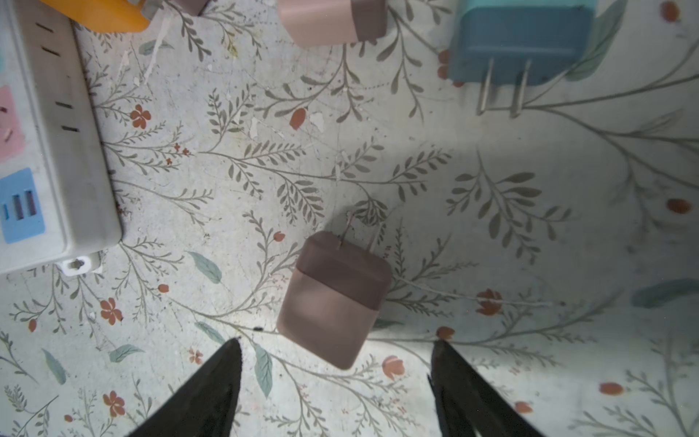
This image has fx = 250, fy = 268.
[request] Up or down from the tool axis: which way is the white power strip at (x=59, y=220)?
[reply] The gripper should go up.
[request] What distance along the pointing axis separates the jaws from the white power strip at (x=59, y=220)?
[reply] Approx. 5.2 centimeters.
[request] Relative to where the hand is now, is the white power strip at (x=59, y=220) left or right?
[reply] Left, as far as I can tell.
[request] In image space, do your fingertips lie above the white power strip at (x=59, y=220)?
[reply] No.
